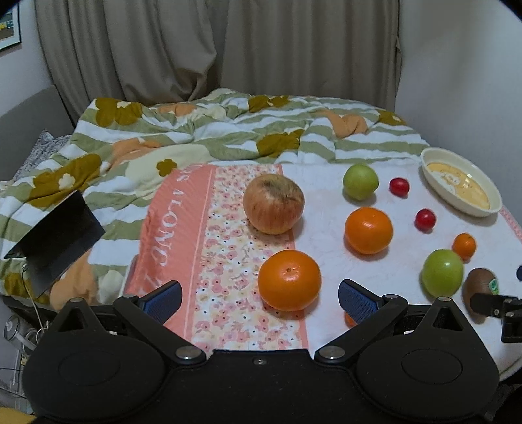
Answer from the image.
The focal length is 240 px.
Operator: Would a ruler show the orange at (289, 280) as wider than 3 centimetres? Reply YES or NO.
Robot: YES.
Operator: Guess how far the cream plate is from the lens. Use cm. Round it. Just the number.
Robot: 38
